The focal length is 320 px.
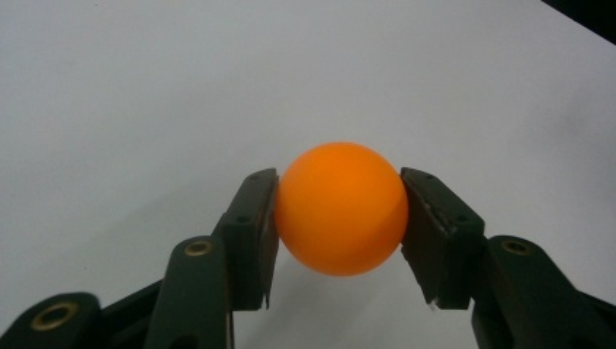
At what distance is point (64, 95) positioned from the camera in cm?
17.1

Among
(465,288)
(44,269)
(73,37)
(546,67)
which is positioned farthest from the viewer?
(546,67)

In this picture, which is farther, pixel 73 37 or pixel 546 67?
pixel 546 67

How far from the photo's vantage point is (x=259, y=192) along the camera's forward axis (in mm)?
84

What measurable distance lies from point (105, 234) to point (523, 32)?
38.8cm

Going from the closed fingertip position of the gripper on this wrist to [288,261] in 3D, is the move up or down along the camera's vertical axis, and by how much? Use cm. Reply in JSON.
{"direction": "down", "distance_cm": 3.4}

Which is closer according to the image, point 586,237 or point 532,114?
point 586,237

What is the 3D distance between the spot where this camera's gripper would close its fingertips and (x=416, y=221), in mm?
36

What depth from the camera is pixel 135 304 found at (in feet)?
0.204

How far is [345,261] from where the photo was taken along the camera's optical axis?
0.265 feet

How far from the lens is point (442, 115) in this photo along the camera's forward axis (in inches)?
8.87

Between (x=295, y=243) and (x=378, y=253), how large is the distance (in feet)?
0.071

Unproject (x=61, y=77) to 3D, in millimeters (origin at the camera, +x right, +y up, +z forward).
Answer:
(-139, 55, 176)

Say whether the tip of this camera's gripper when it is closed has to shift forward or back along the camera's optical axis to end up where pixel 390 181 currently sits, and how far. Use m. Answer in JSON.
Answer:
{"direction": "back", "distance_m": 0.031}

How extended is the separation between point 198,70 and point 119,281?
0.131 m

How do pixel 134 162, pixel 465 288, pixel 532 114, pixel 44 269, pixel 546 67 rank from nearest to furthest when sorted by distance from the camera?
pixel 465 288 → pixel 44 269 → pixel 134 162 → pixel 532 114 → pixel 546 67

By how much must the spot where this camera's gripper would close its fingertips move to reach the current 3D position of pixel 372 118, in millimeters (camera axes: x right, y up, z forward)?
(33, 45, 97)

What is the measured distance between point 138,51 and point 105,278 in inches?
5.49

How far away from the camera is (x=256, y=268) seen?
2.80 inches

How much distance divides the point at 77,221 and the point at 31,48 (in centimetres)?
11.6

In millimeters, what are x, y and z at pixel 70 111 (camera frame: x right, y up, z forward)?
(-127, 34, 167)

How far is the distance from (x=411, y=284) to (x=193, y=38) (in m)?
0.204

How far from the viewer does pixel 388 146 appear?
0.201 m

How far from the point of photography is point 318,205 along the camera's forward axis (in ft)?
0.254

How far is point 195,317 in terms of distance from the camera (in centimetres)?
5.0

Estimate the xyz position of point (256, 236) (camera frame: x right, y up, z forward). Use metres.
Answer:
(-0.012, -0.014, 0.070)

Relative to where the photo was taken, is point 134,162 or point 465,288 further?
point 134,162
